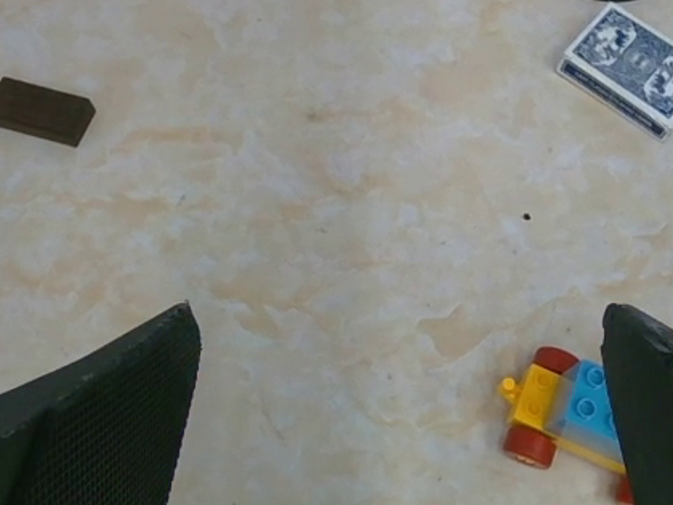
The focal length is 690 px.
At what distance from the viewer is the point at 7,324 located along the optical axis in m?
0.410

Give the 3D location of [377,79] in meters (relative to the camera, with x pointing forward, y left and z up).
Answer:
(0.471, -0.029, 0.119)

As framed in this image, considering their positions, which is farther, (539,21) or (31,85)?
(539,21)

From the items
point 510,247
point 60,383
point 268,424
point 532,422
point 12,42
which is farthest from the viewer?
point 12,42

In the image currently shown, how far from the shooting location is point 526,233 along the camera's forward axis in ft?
1.396

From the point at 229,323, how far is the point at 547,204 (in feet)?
0.688

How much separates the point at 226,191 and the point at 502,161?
0.178 m

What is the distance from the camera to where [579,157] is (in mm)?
445

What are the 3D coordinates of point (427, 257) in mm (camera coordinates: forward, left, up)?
(421, -56, -3)

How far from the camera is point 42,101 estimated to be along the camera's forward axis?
45.1 centimetres

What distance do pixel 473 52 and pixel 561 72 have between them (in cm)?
6.3

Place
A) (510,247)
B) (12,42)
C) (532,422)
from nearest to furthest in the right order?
(532,422) → (510,247) → (12,42)

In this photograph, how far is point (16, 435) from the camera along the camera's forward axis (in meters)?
0.084

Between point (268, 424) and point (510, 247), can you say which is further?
point (510, 247)

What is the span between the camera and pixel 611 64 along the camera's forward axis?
0.452m

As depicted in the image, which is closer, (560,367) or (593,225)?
(560,367)

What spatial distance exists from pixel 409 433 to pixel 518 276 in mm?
115

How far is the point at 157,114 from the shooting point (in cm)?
46.3

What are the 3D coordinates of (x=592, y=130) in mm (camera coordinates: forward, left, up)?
(453, -174, 83)

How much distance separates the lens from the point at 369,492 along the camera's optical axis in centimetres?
37.0

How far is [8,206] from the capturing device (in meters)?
0.438

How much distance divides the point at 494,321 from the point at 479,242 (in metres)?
0.051

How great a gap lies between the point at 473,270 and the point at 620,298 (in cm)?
9.2
